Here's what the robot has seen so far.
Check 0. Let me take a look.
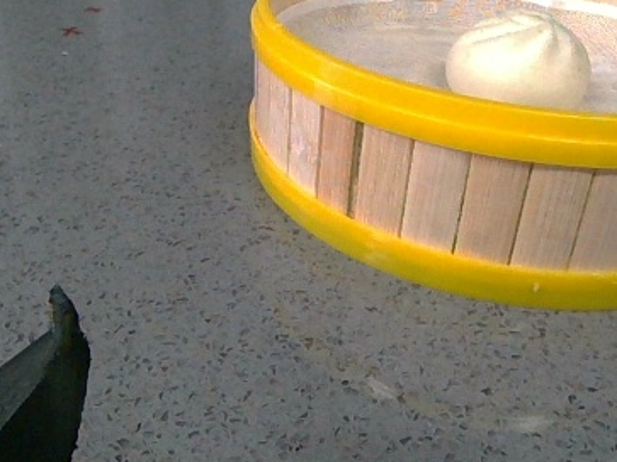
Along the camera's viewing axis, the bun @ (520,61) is 26 centimeters out.
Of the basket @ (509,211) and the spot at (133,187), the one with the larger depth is the spot at (133,187).
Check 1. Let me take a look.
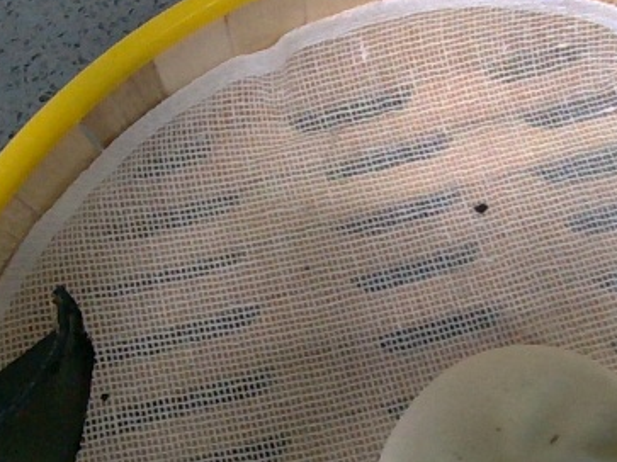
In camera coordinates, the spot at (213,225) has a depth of 15 centimeters.
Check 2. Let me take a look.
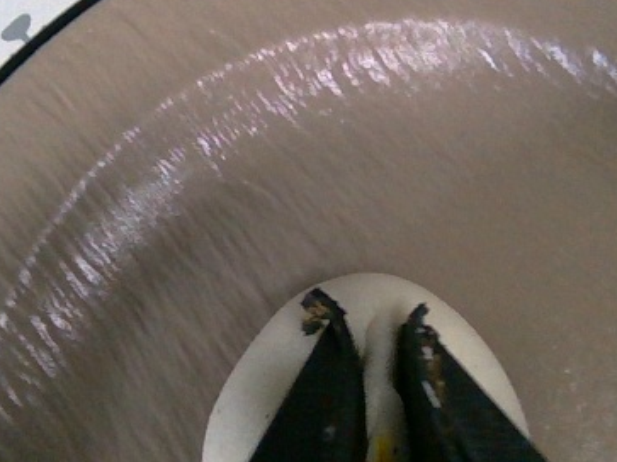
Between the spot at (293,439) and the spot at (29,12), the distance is 20 centimeters.
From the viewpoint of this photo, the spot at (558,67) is 13 centimeters away.
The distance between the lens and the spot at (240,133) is 15 centimeters.
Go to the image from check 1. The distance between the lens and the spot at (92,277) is 14 centimeters.
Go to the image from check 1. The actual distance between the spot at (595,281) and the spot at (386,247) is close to 5 centimeters.
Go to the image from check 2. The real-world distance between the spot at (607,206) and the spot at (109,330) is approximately 10 centimeters.
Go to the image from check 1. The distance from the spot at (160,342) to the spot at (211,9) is 7 centimeters.
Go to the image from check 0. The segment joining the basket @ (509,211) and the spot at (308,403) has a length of 8 centimeters.
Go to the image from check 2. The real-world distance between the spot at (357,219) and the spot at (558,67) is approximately 5 centimeters.
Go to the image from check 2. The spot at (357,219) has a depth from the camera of 14 centimeters.
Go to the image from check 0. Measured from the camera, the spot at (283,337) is 20 centimeters away.
